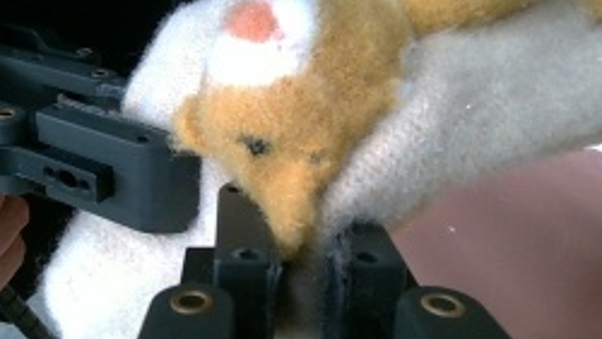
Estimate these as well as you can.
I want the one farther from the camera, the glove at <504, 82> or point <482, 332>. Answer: the glove at <504, 82>
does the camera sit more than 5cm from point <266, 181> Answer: yes
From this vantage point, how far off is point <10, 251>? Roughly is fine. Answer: 19cm
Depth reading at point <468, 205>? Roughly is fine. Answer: 28cm
